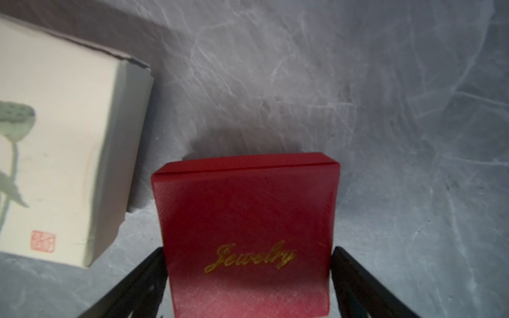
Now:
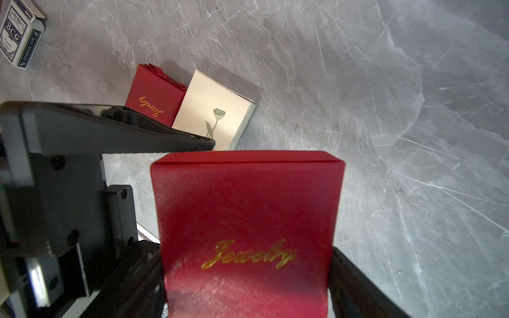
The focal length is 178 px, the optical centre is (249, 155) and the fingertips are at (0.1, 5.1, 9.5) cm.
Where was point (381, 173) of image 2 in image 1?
[426, 163]
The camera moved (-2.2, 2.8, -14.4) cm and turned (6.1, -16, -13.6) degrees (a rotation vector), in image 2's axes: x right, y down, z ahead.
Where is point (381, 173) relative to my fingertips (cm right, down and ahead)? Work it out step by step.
Same point in image 1: (426, 163)
Lens distortion: small
Corrected for the turn = (426, 163) rotated by (-6.1, 16, 13.6) degrees = (562, 260)
Shift in x = 562 - 381 = 181 px
Pixels from centre = 562 - 249 = 313 px
Depth = (focal length * move right - pixels from centre * move ahead) / shift = (178 * (-2.2) - 313 * (-14.4)) / 181 = (-391.6 - (-4507.2)) / 181 = 4115.6 / 181 = 22.7 cm
Right of the camera ~ 16.9 cm
Down from the camera ~ 2.1 cm
Offset = (right, down, depth) - fingertips = (16.9, 2.1, 22.7) - (0.1, 5.1, 9.5) = (16.8, -3.0, 13.2) cm
Would the fingertips close on that exact spot? no
